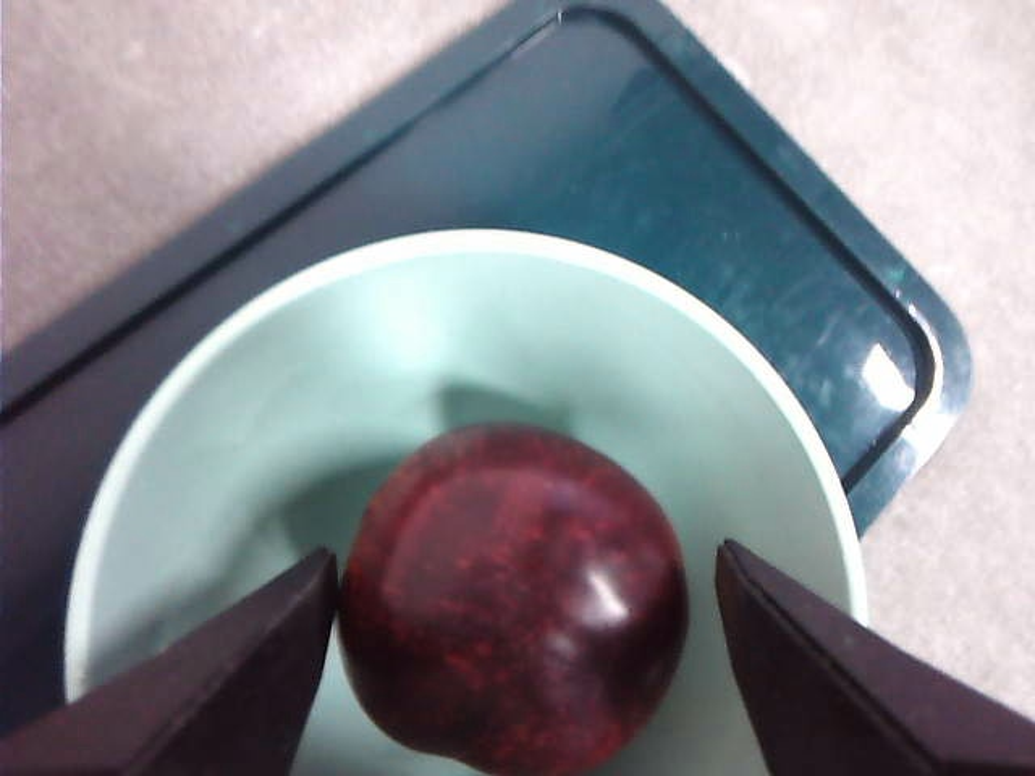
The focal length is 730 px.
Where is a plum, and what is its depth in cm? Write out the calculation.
Position in the image: (515, 590)
Edge pixels: (351, 550), (680, 652)
Apparent size = √((680 − 351)² + (652 − 550)²) = 344 px
Real size ≈ 5.3 cm
Distance = focal length × real size / apparent size = 730 × 5.3 / 344 = 11.2 cm
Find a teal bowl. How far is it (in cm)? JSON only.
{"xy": [228, 421], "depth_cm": 12.5}
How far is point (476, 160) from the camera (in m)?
0.193
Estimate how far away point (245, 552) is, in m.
0.143
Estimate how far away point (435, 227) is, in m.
0.187
